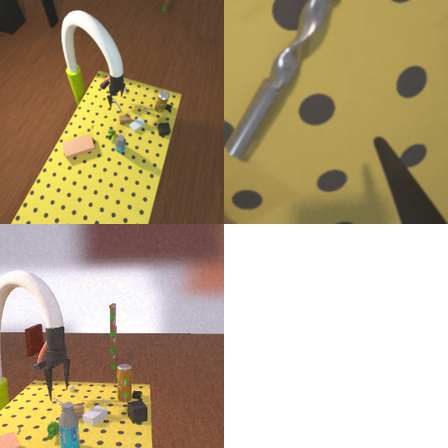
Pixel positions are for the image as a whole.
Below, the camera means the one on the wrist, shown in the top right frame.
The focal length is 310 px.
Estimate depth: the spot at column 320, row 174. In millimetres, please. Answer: Close to 185 mm.
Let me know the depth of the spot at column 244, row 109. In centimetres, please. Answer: The depth is 15.1 cm.
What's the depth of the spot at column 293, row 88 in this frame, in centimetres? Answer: Approximately 15.1 cm.
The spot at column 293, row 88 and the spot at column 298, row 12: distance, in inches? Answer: About 1.5 in, straight-line.
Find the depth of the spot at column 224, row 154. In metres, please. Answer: Looks like 0.163 m.
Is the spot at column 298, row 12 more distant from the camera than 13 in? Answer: no
